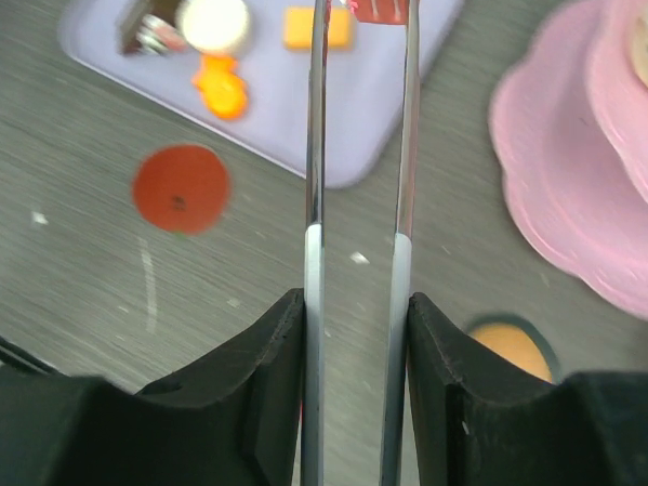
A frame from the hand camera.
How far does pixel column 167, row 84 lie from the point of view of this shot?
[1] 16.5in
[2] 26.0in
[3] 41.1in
1
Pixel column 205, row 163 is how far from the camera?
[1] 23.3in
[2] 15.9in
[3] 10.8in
2
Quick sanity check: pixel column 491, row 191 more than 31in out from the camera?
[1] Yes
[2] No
2
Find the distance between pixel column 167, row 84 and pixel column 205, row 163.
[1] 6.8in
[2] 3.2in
2
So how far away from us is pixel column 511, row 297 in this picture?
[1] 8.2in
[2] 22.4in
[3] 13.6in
3
